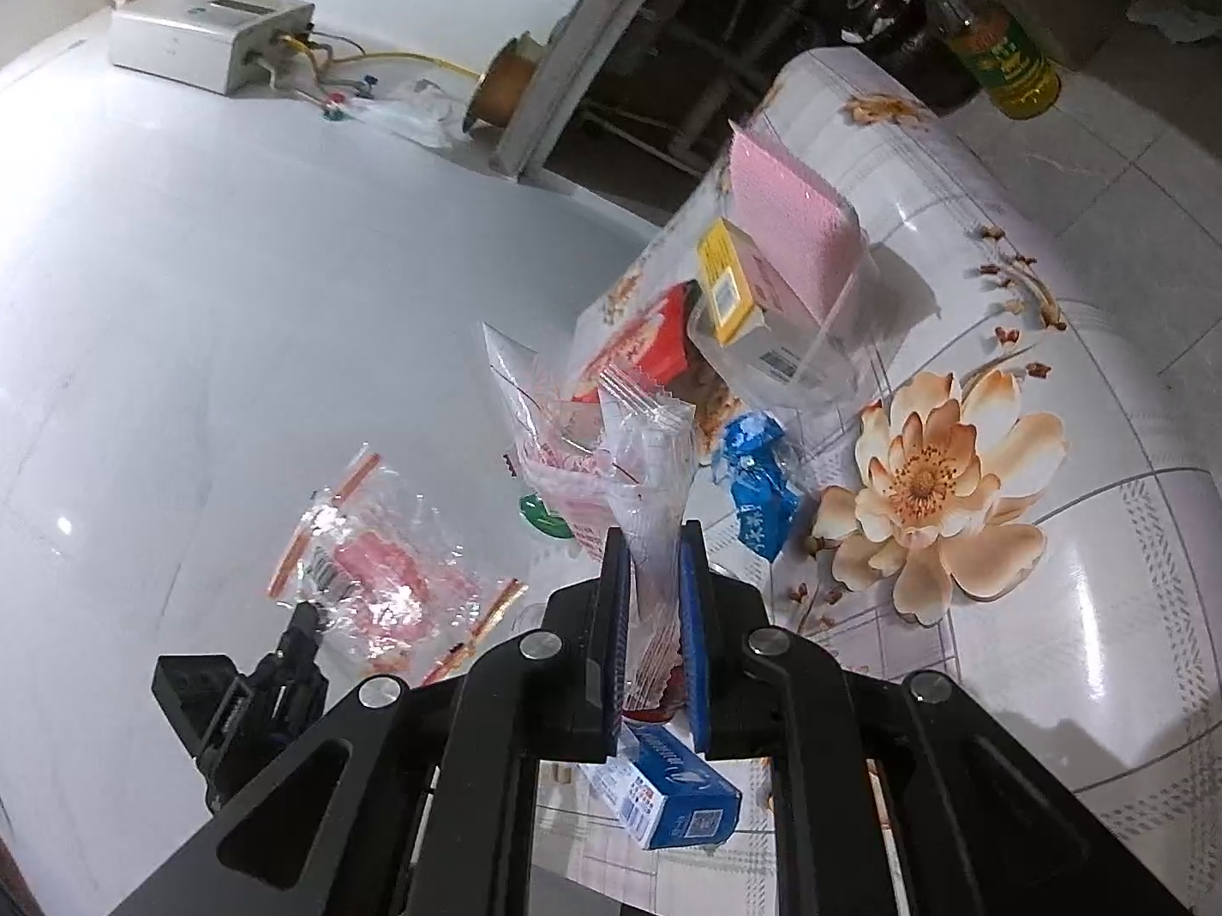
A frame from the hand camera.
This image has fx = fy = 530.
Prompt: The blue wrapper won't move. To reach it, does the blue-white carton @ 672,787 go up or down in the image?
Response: up

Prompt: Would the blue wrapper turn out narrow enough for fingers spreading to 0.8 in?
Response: nope

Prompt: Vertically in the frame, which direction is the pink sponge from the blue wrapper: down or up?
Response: up

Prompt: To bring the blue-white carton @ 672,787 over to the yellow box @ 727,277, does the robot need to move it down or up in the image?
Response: up

